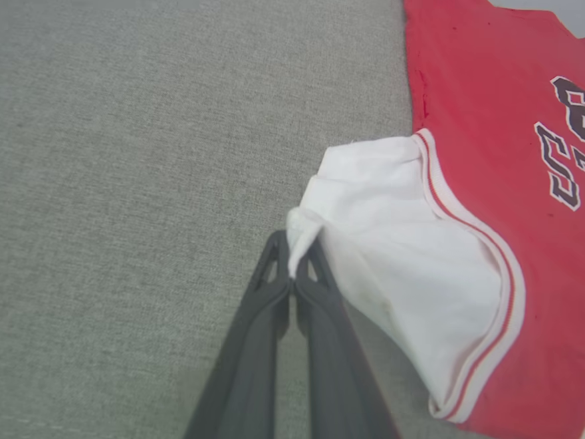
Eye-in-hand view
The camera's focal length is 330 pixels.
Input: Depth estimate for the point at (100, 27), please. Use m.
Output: 0.208 m
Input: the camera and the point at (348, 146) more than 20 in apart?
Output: no
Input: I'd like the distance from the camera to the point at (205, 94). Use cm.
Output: 19.3 cm
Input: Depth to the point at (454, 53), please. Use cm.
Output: 26.5 cm
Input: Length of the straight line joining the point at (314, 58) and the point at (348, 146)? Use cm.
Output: 8.1 cm
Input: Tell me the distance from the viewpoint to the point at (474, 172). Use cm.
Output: 20.2 cm
